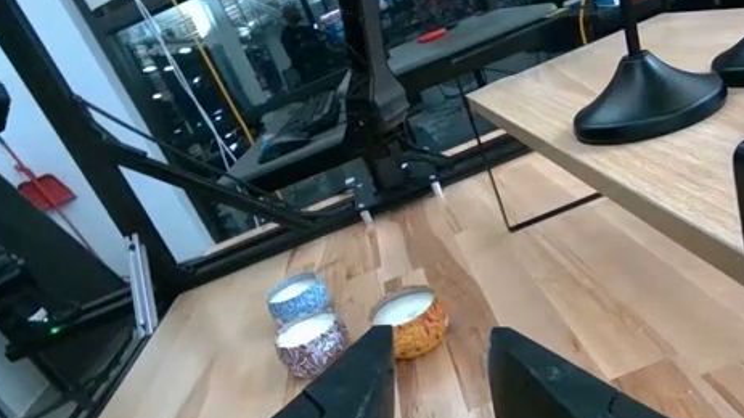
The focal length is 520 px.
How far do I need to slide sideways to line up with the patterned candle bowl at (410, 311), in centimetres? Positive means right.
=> -0.4
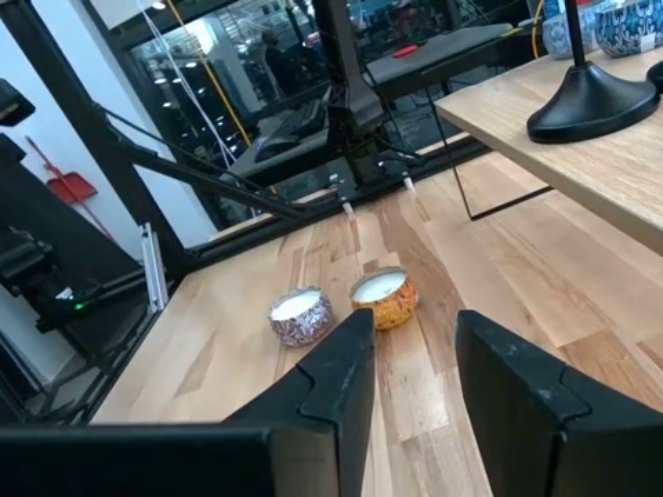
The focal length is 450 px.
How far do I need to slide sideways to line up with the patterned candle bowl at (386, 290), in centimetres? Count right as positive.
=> -0.7
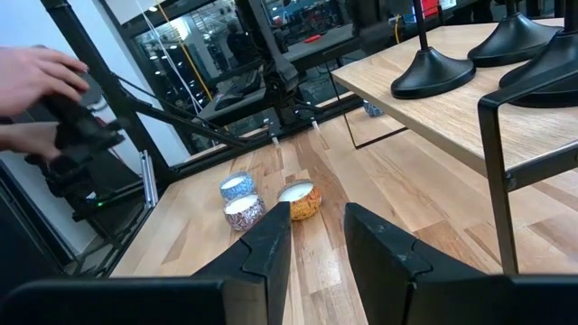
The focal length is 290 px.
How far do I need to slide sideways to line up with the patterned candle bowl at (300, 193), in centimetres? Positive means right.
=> -0.4
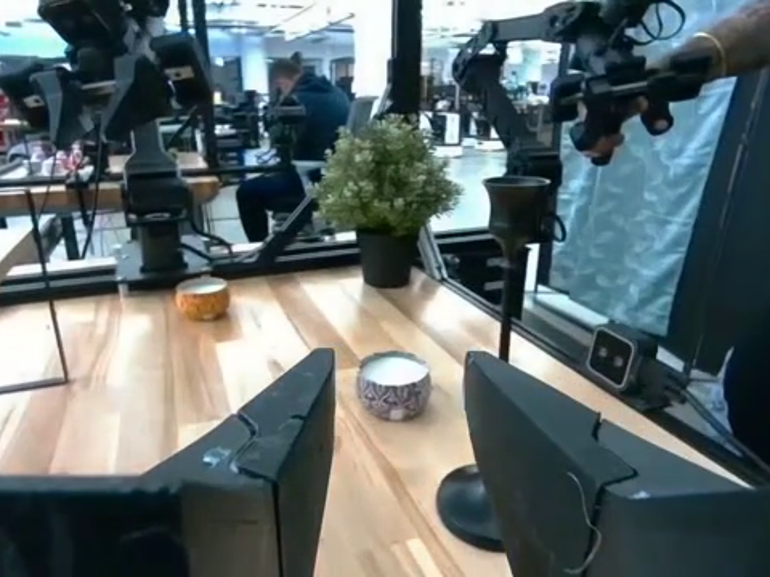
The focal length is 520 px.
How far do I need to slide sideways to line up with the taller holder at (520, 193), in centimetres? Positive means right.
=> 7.0
